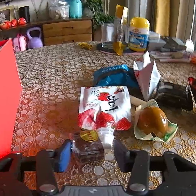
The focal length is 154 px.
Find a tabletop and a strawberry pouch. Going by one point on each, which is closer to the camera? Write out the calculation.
Tabletop: at (57, 84), depth ≈ 29.3 cm
Strawberry pouch: at (104, 105), depth ≈ 19.5 cm
Compare the depths: 19.5 < 29.3
Closer: strawberry pouch
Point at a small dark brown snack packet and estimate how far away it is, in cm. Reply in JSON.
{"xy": [88, 149], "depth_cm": 13.7}
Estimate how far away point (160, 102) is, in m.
0.234
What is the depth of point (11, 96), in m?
0.202
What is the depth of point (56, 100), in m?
0.251
